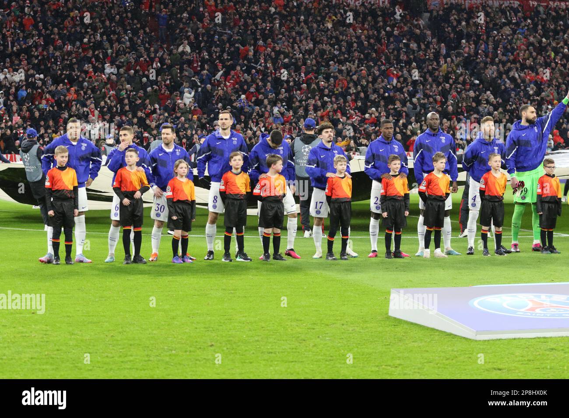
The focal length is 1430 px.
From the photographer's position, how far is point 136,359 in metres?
9.51

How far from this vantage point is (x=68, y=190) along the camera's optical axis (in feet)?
57.8

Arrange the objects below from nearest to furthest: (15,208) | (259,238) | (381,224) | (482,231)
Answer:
(482,231) < (259,238) < (381,224) < (15,208)

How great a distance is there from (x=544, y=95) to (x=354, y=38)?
7.48 m

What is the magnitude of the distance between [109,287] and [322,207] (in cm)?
534

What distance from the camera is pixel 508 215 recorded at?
31.8 m

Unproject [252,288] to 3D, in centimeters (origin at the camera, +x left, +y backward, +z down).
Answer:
(33, -1477, 82)

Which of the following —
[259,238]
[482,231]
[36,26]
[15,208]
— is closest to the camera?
[482,231]

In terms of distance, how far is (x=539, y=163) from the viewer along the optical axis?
69.7 feet

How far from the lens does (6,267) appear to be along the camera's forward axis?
57.5ft

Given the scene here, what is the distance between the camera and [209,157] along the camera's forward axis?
19125 mm

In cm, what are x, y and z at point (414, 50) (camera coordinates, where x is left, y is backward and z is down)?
(-502, -5544, -614)

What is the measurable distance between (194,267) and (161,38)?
34874 mm

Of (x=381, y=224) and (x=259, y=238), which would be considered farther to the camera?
(x=381, y=224)

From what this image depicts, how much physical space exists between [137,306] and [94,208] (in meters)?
17.8

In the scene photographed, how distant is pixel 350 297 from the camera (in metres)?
13.9

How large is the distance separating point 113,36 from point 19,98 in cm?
645

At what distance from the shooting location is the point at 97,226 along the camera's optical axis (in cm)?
2748

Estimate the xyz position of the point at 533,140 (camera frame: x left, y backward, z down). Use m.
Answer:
(-3.68, -21.17, -1.02)

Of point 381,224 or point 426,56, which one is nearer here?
point 381,224

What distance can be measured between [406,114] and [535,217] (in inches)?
1108

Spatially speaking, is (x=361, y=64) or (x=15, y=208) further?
(x=361, y=64)

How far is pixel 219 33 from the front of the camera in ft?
172
